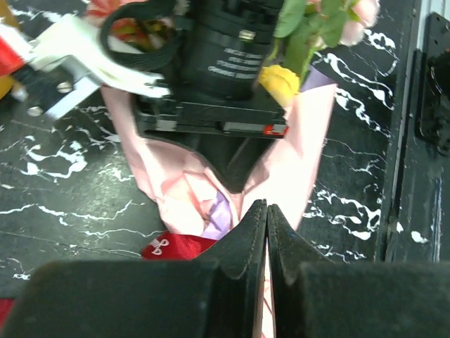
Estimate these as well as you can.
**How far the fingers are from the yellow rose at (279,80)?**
134 millimetres

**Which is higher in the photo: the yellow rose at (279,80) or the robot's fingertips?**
the yellow rose at (279,80)

